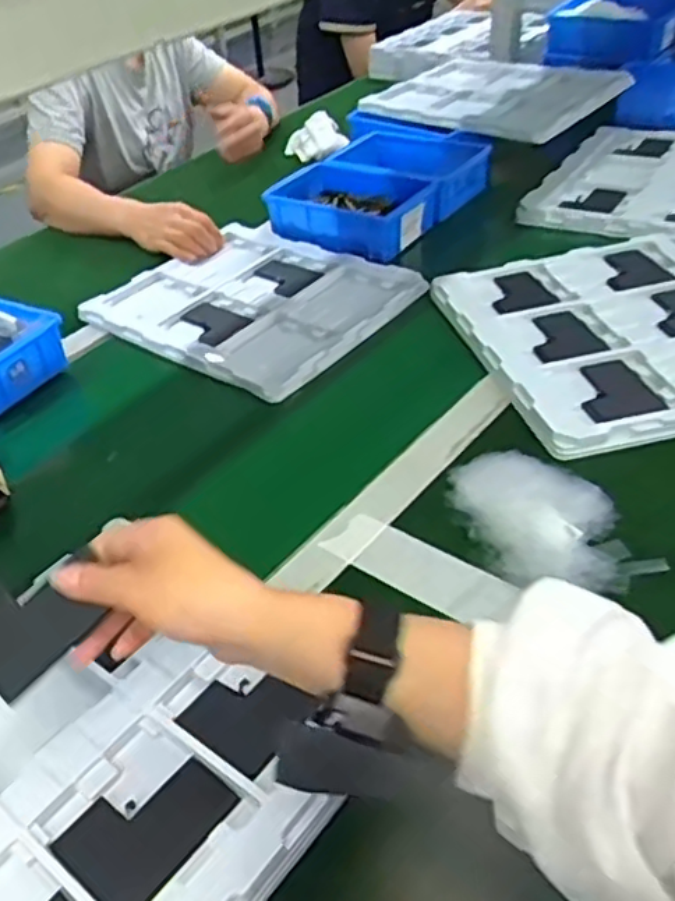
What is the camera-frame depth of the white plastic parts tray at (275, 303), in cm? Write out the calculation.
Opposite edges: (79, 316), (428, 285)
Physical size across the view ≈ 41.4 cm
Size in the image = √((428 − 79)² + (316 − 285)²) = 350 px
Focal length ≈ 810 px
Distance = focal length × physical size / size in the image = 810 × 41.4 / 350 = 95.8 cm
